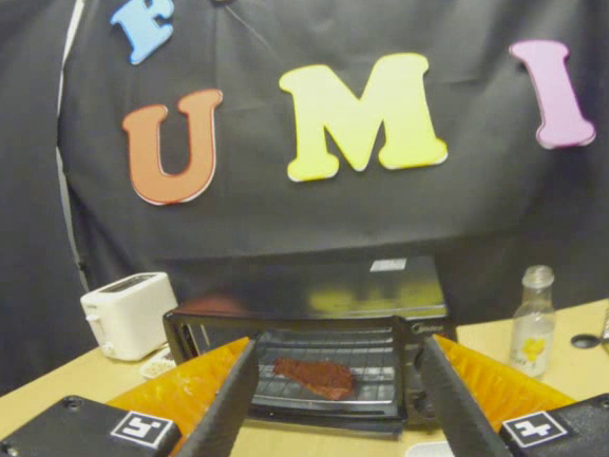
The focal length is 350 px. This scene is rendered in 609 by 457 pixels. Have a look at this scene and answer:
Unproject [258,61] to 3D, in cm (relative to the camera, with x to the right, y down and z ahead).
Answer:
(-12.1, -45.0, 72.0)

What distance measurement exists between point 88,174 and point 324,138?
71.3cm

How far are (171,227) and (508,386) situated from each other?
822 millimetres

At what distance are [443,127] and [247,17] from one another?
1.940 ft

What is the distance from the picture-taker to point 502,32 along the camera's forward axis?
568 mm

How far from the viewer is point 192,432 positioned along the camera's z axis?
80 millimetres

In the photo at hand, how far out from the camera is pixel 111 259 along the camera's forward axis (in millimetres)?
884

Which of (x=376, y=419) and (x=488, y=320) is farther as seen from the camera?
(x=488, y=320)

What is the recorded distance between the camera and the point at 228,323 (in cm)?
37.8

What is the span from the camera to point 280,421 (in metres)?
0.372

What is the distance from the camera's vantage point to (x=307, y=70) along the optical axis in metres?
0.704

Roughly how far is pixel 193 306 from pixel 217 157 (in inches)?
18.06

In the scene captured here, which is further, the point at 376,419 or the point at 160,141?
the point at 160,141

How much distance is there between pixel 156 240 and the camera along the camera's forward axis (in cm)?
82.4

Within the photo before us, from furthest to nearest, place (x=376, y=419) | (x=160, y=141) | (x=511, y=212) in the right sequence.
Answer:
(x=160, y=141)
(x=511, y=212)
(x=376, y=419)

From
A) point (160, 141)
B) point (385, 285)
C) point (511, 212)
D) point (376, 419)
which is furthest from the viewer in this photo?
point (160, 141)

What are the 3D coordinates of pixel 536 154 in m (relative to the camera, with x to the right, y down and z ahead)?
(0.499, -0.178, 0.592)

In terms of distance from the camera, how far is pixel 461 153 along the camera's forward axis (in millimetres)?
648

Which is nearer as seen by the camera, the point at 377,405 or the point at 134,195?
the point at 377,405

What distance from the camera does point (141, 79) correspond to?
78.9cm

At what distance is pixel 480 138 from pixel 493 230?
22.7 cm

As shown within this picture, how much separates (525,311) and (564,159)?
1.503ft

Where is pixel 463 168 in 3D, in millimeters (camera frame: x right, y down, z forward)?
(335, -143, 650)
